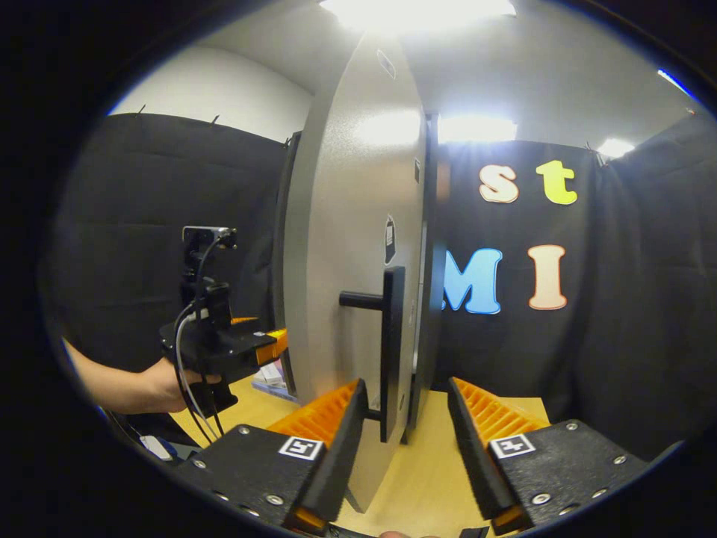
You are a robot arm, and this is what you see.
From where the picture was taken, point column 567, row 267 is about 70.6 centimeters away.
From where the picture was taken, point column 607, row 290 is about 54.6 centimeters away.
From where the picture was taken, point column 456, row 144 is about 108.4 centimeters away.
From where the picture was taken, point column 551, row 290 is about 72.7 centimeters away.
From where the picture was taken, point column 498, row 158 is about 95.4 centimeters away.
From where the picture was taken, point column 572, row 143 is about 73.4 centimeters away.
